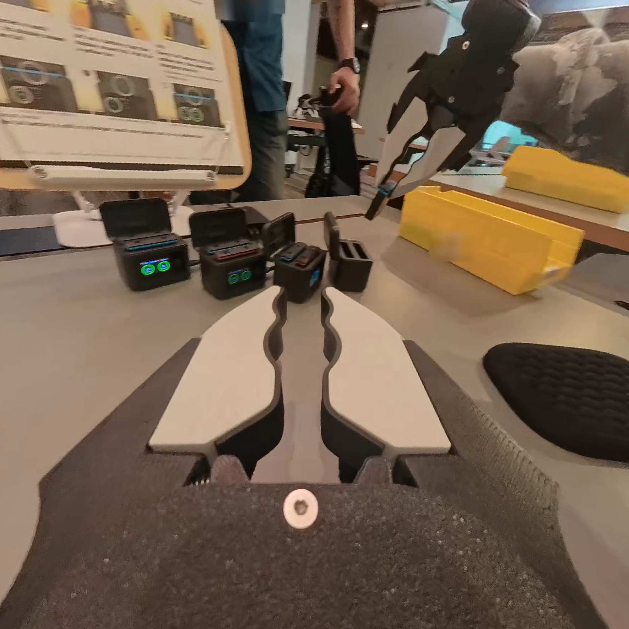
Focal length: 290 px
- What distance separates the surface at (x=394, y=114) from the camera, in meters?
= 0.310
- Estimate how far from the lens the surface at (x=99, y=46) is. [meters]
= 0.333
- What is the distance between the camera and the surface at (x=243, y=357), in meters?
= 0.085
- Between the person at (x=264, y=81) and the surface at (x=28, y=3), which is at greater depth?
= person at (x=264, y=81)
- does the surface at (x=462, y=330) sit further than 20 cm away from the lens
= Yes.
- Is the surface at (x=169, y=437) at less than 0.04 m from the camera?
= No.
